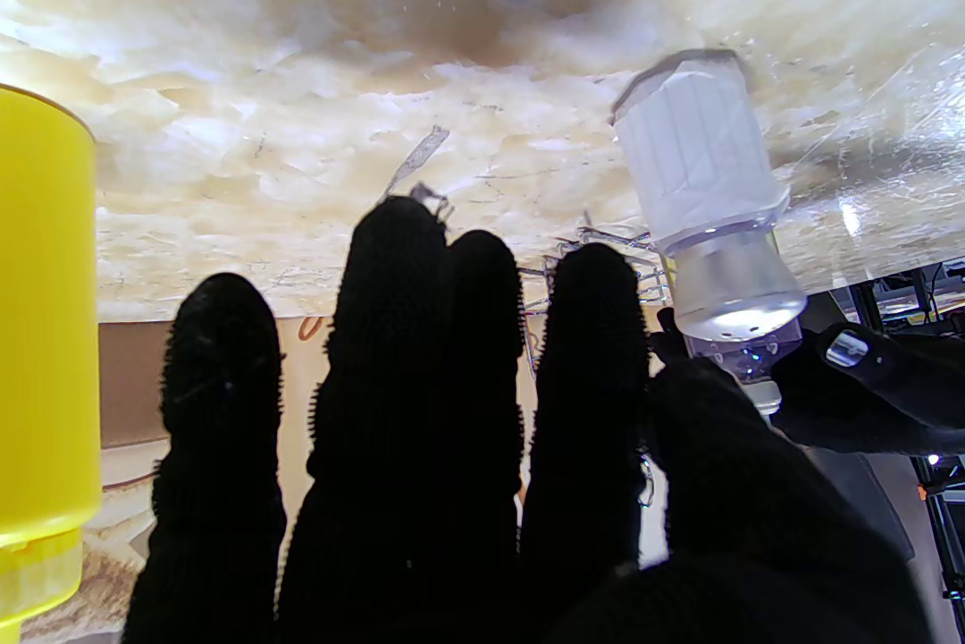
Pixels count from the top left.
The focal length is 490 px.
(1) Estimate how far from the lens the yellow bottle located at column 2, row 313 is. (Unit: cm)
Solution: 11.8 cm
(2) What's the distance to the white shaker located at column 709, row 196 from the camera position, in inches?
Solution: 6.0 in
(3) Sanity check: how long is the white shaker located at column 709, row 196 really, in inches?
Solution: 3.8 in
